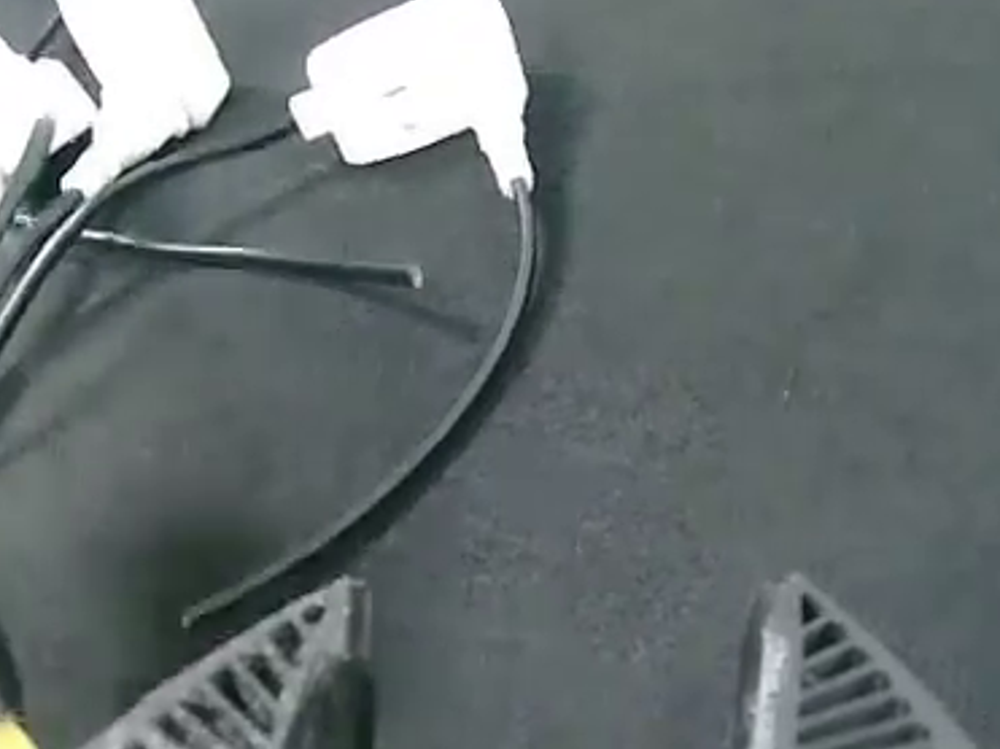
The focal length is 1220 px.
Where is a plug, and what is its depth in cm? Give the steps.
Pixel: (419, 68)
Opposite edges: (338, 149), (524, 71)
Apparent size = √((524 − 338)² + (149 − 71)²) = 202 px
Real size ≈ 4.9 cm
Distance = focal length × real size ÷ apparent size = 1220 × 4.9 ÷ 202 = 29.6 cm
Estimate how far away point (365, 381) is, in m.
0.257
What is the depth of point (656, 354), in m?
0.238
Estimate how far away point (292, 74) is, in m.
0.328
